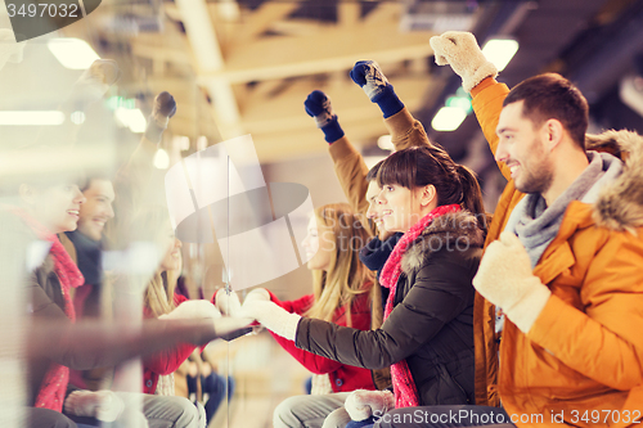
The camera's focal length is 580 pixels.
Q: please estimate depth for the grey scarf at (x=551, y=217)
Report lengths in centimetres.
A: I'd say 138.4 centimetres.
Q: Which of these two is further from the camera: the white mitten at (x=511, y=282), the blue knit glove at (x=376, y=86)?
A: My answer is the blue knit glove.
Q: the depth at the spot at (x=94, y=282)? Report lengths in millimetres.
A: It's 1375 millimetres away.
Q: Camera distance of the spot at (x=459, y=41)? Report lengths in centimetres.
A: 179.0 centimetres, roughly.
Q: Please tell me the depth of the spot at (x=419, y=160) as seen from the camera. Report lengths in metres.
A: Roughly 1.841 metres.
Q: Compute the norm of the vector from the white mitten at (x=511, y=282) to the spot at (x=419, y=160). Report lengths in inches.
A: I'd say 24.4 inches.
